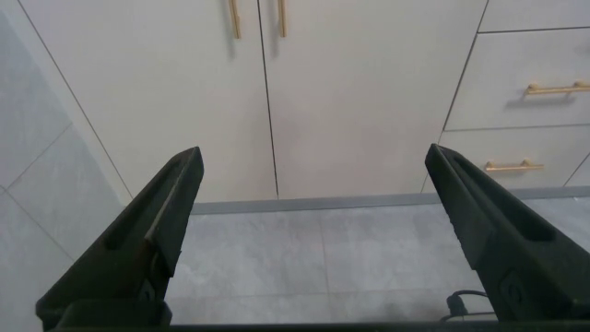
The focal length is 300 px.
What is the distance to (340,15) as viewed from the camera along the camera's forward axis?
0.542 metres

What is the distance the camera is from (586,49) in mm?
625

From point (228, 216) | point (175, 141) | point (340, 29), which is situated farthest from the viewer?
point (228, 216)

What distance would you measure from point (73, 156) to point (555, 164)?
1266 millimetres

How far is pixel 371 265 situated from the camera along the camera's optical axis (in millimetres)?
862

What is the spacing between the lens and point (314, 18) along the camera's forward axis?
1.785 ft

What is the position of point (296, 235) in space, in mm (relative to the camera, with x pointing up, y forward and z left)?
(-205, 932, -7)

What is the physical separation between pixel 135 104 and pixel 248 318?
1.898 ft

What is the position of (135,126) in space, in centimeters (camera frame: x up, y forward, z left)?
(9.6, 67.6, 35.9)

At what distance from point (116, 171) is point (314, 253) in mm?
584

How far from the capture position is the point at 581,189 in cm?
97.6

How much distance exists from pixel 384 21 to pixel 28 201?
0.731 metres

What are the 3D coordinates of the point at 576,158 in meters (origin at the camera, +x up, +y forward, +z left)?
(0.031, 0.853, -0.812)

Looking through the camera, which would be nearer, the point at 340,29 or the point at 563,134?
the point at 340,29

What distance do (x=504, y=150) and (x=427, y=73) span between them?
37.1cm

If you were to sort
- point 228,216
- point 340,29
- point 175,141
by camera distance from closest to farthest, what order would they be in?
point 340,29 → point 175,141 → point 228,216

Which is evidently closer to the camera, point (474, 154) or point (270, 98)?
point (270, 98)

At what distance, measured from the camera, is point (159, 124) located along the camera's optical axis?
677 mm

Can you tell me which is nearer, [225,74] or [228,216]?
[225,74]

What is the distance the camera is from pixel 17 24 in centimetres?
51.7

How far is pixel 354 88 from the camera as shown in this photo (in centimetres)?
64.5

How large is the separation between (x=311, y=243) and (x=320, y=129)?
0.376m

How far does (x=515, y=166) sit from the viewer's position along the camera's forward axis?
845 millimetres
